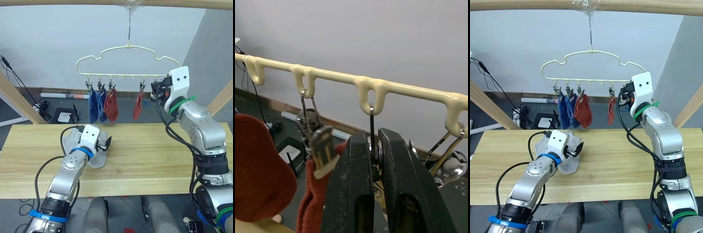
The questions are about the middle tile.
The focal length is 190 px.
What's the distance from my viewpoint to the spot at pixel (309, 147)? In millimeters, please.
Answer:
It's about 118 mm away.
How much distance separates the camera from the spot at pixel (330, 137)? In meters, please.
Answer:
0.127 m from the camera.
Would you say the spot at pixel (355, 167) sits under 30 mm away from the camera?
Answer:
no
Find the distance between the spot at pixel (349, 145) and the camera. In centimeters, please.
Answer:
It's 8.2 cm away.
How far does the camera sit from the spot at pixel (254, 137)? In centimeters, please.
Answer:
It's roughly 19.4 cm from the lens.
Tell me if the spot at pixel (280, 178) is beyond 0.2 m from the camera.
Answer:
yes
